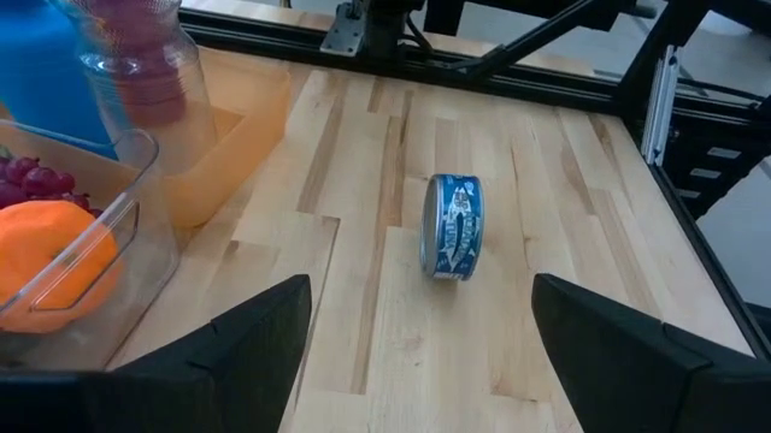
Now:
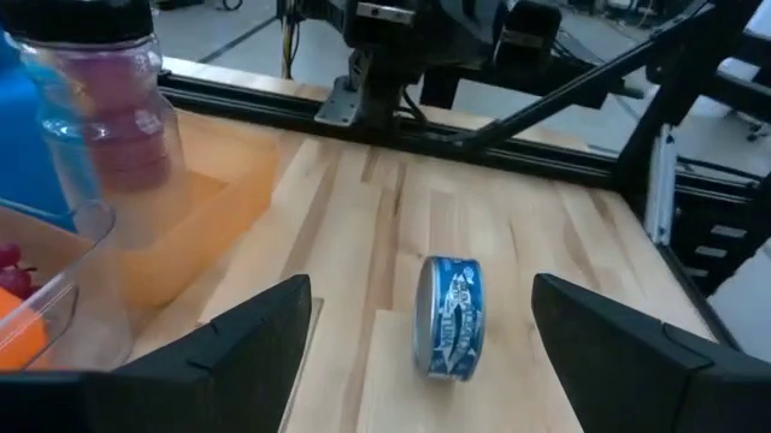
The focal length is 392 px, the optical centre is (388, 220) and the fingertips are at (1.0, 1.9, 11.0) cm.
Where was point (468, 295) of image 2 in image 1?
[468, 204]
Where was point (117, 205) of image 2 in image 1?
[155, 134]
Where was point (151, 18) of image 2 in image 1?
out of view
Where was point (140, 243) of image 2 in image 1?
[175, 170]
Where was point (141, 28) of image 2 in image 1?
out of view
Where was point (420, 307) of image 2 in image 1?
[426, 220]
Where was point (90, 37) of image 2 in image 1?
out of view
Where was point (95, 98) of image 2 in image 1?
[125, 33]
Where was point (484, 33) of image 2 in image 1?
out of view
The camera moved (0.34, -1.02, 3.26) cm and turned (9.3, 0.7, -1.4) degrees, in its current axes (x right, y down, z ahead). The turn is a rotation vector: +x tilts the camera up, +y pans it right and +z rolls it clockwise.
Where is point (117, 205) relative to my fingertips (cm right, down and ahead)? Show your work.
Same point in image 1: (155, 134)
Lens distortion: small
Corrected for the turn = (155, 134) rotated by (-9.3, -0.7, 1.4) degrees = (155, 193)
Disparity in x = 155 − 117 = 38 px
Pixels from centre = 155 − 388 = -233 px
Depth = (focal length × move right − pixels from centre × move ahead) / disparity = (392 × 0.34 − (-233) × 3.26) / 38 = (133.28 − (-759.58)) / 38 = 892.86 / 38 = 23.5 cm
Right of the camera ≈ -16.5 cm
Down from the camera ≈ -0.9 cm
Offset = (right, down, depth) − fingertips = (-16.5, -0.9, 23.5) − (1.0, 1.9, 11.0) = (-17.5, -2.8, 12.5) cm
If I closed now, would that point be between the fingertips? no
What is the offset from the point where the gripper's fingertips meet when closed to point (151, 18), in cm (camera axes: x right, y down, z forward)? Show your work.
Same point in image 1: out of view, so can't triangulate
Depth by eye ≈ 21.5 cm
Right of the camera ≈ -13.2 cm
Down from the camera ≈ -11.2 cm
Offset = (right, down, depth) − fingertips = (-13.2, -11.2, 21.5) − (1.0, 1.9, 11.0) = (-14.2, -13.1, 10.5) cm
If I closed now, would that point be between the fingertips? no
